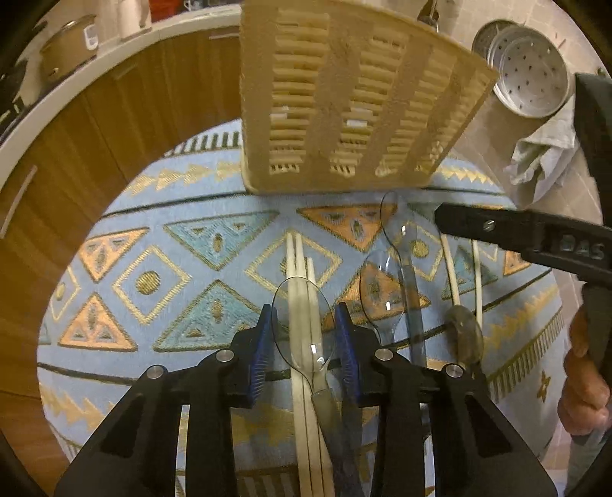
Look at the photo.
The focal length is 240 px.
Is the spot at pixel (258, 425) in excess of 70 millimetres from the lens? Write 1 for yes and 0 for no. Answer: 1
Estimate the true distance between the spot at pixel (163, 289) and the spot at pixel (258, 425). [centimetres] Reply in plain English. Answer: Straight-line distance, the spot at pixel (163, 289) to the spot at pixel (258, 425): 10.2 centimetres.
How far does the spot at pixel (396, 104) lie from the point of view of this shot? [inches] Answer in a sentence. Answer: The distance from the camera to the spot at pixel (396, 104) is 4.7 inches.
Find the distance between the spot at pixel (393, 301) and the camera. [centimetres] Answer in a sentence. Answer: The range from the camera to the spot at pixel (393, 301) is 15.1 centimetres.
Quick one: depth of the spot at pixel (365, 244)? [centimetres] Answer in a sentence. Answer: From where the picture was taken, the spot at pixel (365, 244) is about 16.9 centimetres away.
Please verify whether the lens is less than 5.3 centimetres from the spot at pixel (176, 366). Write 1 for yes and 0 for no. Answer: 0
